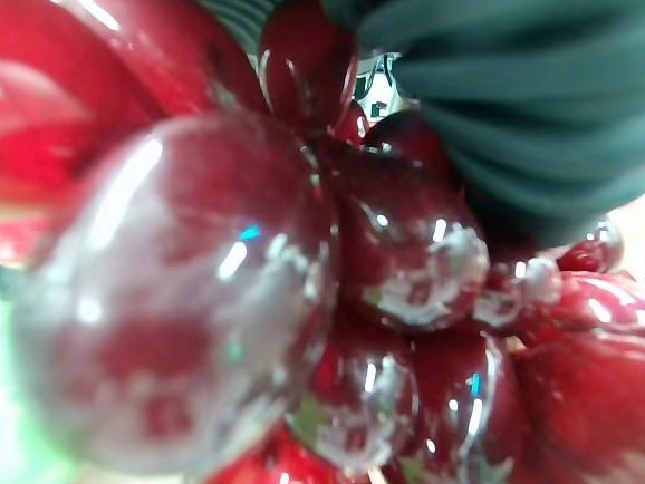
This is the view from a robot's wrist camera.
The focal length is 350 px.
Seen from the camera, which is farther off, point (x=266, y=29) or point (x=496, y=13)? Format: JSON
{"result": "point (x=266, y=29)"}
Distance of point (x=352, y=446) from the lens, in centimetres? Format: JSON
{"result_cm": 5}
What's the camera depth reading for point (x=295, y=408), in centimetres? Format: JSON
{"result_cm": 6}
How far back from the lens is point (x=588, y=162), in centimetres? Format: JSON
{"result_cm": 5}
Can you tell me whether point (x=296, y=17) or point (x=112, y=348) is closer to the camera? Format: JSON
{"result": "point (x=112, y=348)"}
